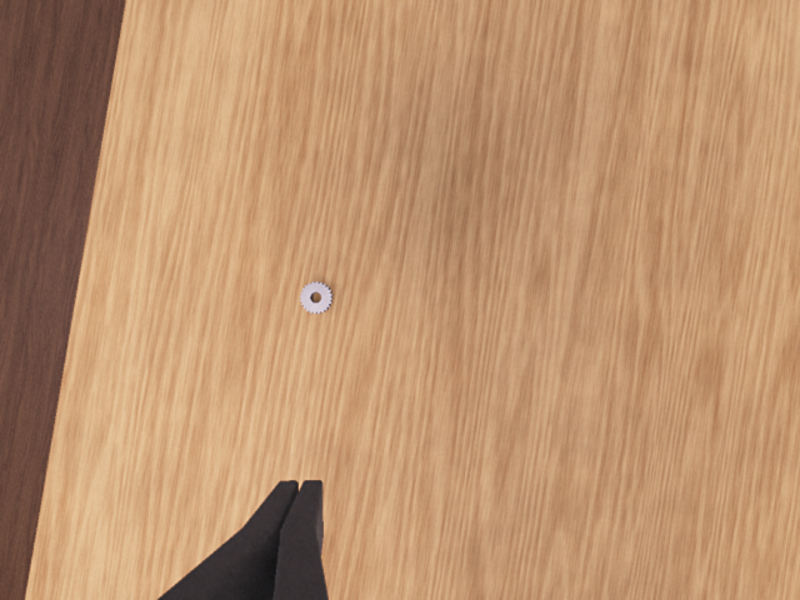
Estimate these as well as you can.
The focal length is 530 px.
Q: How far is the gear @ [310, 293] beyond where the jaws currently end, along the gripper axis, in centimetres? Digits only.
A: 26.6
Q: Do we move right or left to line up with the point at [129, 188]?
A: left
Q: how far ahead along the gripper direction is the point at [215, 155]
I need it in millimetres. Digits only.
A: 282
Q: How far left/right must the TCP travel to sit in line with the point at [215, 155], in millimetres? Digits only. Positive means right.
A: -113
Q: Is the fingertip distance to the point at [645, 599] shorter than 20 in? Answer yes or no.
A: yes
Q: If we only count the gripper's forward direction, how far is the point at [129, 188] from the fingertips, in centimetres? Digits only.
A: 28.2
